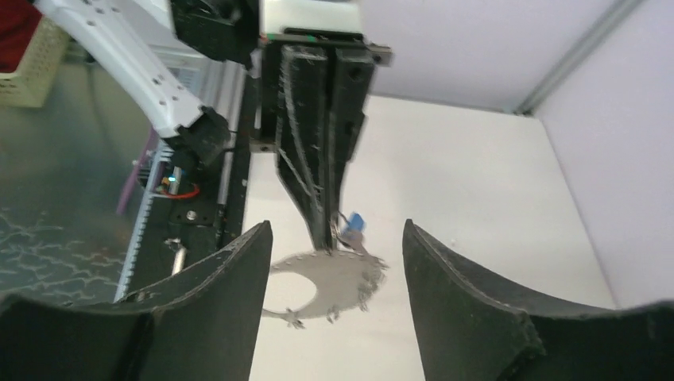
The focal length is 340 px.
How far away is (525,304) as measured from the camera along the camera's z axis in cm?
6.6

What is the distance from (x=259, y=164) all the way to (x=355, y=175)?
18.5 centimetres

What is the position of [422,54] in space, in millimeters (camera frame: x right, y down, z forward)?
(186, -307, 769)

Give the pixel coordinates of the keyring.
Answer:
(327, 284)

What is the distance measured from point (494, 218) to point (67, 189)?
76.4 cm

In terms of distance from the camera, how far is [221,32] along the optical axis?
273 millimetres

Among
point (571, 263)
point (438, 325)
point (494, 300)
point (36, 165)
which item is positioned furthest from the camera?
point (571, 263)

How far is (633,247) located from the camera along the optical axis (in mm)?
627

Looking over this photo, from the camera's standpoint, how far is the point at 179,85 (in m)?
0.46

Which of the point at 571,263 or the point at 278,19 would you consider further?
the point at 571,263

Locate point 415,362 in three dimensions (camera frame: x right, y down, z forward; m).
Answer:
(0.116, 0.265, 0.525)

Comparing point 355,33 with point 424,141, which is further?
point 424,141

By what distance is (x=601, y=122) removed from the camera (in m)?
0.71

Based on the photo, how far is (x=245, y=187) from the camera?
619 millimetres

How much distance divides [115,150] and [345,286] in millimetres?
547

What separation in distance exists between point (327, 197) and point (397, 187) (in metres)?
0.48

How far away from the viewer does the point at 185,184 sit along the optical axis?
22.91 inches

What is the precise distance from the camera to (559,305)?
6.6 centimetres
